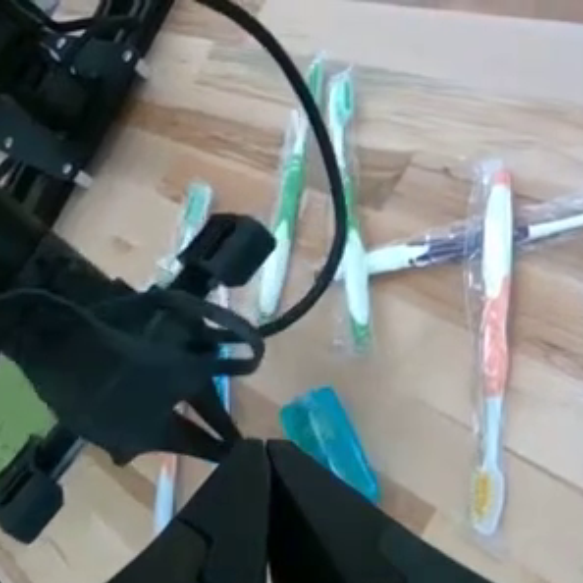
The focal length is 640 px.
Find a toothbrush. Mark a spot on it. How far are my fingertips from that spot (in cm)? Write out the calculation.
Where the fingertips would meet: at (267, 464), depth ≈ 10.9 cm
Toothbrush: at (499, 216), depth ≈ 32.1 cm
Ahead = object depth - fingertip depth = 32.1 - 10.9 = 21.2 cm
Right of the fingertips ≈ 13.8 cm
Down from the fingertips ≈ -8.9 cm
Straight-line distance = √(ahead² + right² + down²) = √(21.2² + 13.8² + (-8.9)²) = 26.8 cm
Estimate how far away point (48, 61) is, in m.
0.529
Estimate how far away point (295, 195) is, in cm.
41.5
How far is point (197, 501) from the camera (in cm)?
7.9
